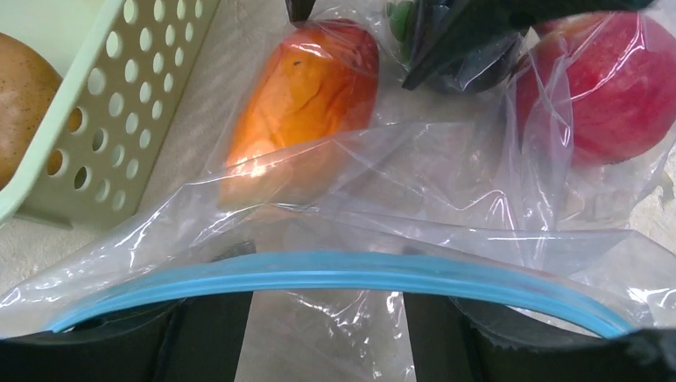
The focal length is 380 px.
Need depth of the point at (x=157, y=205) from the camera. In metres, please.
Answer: 0.181 m.
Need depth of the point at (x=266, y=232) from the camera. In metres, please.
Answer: 0.182 m.
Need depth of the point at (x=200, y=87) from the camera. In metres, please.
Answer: 0.205 m.
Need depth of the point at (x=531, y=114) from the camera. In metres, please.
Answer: 0.186 m.
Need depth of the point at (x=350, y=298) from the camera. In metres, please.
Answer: 0.181 m.
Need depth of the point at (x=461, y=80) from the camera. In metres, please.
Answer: 0.202 m.
